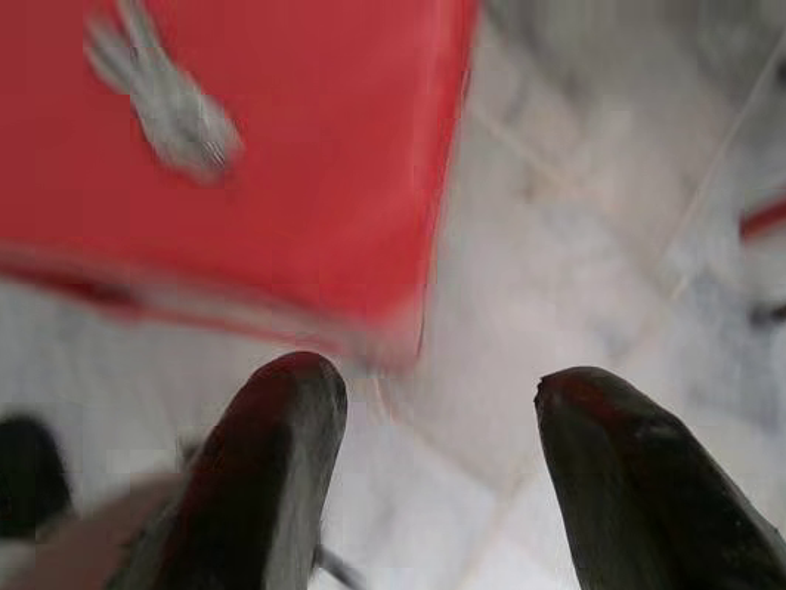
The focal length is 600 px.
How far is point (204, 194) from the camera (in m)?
0.167
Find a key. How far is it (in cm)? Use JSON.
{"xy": [163, 98], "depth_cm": 16.2}
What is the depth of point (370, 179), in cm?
16.9
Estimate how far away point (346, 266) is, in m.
0.171
